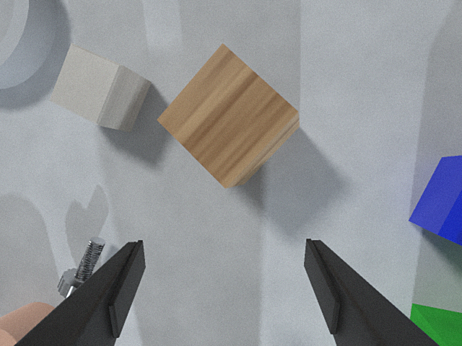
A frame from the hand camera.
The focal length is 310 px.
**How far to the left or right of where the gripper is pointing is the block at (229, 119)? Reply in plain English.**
I'd say 0.003 m right.

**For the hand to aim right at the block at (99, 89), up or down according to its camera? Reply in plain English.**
Up in the wrist-cam view.

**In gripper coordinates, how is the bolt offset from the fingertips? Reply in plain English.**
Looks like 0.091 m left, 0.057 m down and 0.068 m forward.

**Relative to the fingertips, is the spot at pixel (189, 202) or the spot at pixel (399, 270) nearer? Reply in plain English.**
Closer one's the spot at pixel (189, 202).

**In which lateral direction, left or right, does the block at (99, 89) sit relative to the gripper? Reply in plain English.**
Left!

